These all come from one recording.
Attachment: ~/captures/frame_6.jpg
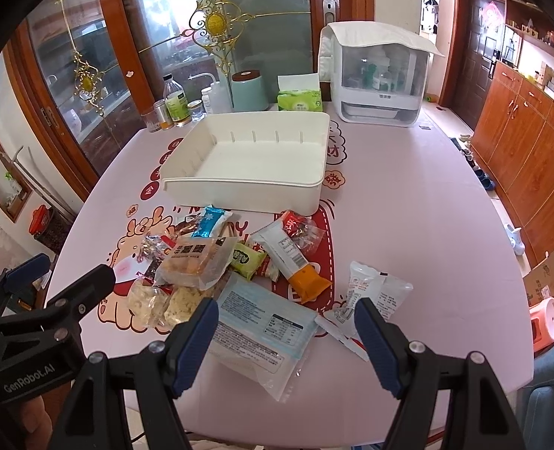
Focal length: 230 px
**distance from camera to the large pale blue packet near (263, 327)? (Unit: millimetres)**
about 266 millimeters

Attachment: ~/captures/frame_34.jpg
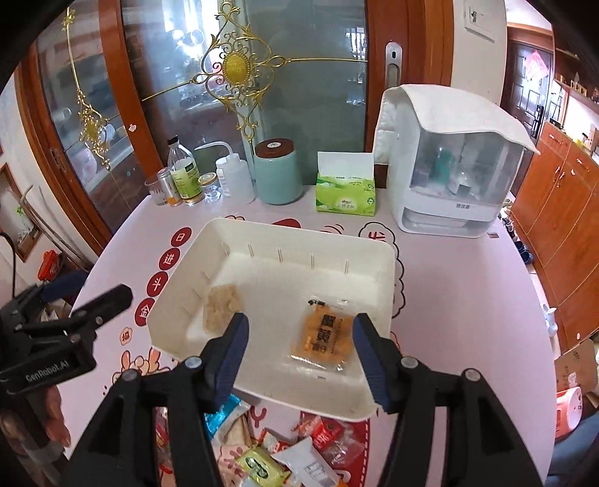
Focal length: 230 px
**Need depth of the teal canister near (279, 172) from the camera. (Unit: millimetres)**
about 462 millimeters

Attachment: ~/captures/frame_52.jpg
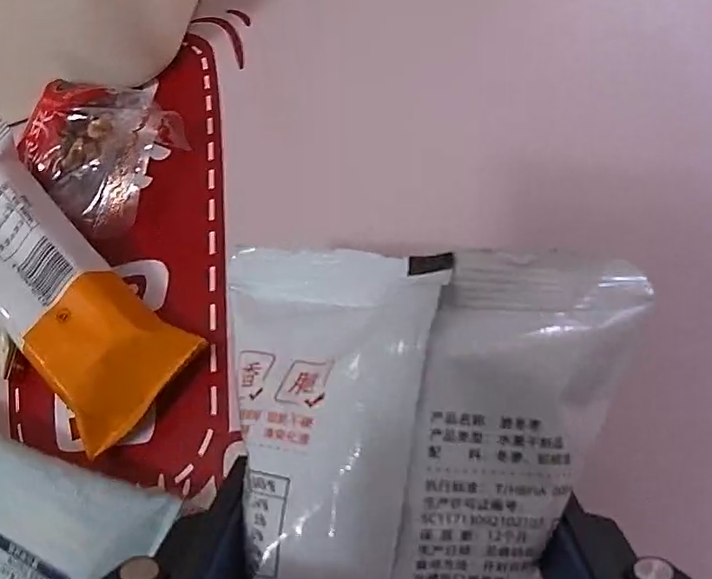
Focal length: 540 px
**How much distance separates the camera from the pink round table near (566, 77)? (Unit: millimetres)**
about 181 millimeters

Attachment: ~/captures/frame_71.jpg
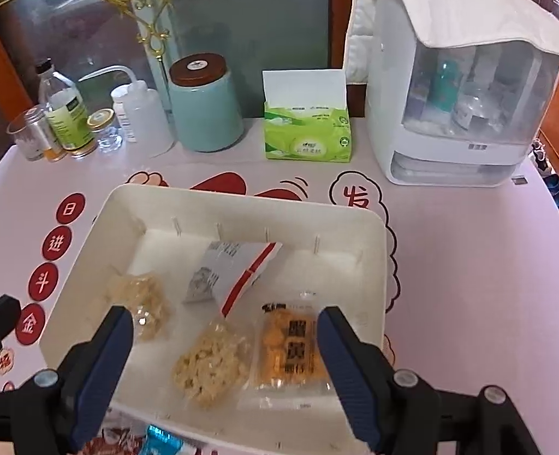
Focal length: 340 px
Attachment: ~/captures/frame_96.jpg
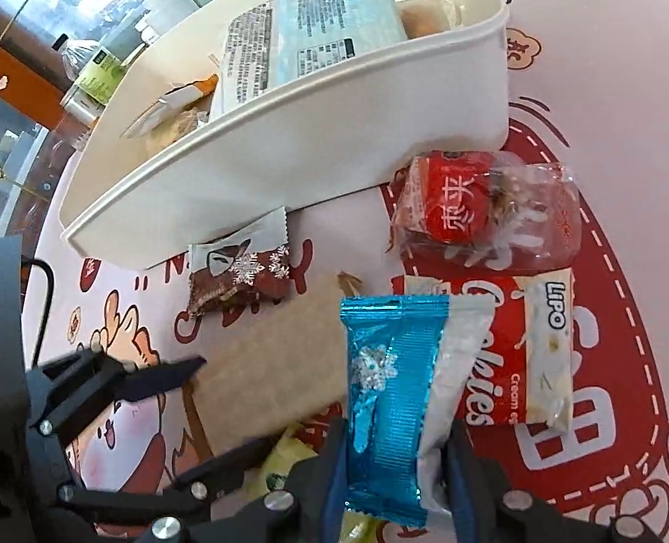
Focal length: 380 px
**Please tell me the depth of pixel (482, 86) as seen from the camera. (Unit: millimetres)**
about 133 millimeters

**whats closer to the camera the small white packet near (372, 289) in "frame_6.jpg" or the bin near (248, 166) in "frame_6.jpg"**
the small white packet

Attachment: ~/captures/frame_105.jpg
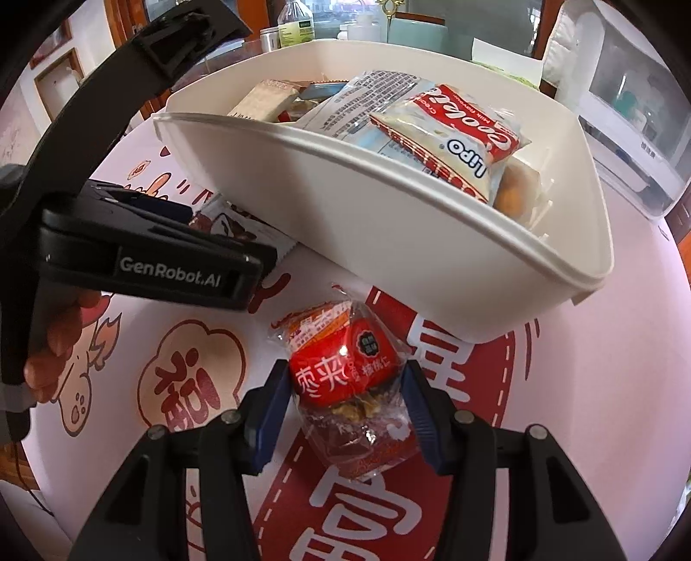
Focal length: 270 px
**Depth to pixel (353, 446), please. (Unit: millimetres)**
about 108 millimeters

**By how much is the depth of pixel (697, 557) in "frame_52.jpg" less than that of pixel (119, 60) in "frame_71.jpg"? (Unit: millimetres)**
369 millimeters

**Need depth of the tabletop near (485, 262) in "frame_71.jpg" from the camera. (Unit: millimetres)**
about 396 millimeters

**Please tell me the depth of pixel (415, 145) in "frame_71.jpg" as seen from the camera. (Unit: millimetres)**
about 388 millimeters

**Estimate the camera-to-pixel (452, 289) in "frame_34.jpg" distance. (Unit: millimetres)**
about 350 millimeters

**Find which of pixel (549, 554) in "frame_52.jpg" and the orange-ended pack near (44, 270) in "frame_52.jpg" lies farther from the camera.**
the orange-ended pack near (44, 270) in "frame_52.jpg"

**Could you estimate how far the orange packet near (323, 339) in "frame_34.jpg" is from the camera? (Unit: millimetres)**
about 278 millimeters

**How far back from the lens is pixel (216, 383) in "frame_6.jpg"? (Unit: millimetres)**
about 247 millimeters

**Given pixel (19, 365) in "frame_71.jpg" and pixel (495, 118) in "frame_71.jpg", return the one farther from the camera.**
pixel (495, 118) in "frame_71.jpg"

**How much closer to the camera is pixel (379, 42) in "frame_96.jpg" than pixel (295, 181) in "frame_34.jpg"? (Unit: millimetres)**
323 millimeters

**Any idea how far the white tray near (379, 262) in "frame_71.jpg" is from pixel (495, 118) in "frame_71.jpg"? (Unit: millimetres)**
about 265 millimeters

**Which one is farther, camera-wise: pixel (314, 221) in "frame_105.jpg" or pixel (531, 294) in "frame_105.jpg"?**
pixel (314, 221) in "frame_105.jpg"

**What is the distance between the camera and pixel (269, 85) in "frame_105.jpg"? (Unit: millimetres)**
about 182 millimeters

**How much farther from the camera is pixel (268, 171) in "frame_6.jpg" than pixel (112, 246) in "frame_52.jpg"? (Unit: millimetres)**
299 millimeters

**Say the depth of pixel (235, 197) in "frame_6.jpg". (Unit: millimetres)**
about 384 millimeters

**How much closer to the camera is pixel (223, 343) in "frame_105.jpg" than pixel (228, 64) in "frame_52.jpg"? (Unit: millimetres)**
72 millimeters

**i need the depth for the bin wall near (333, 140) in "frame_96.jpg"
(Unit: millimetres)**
about 167 millimeters

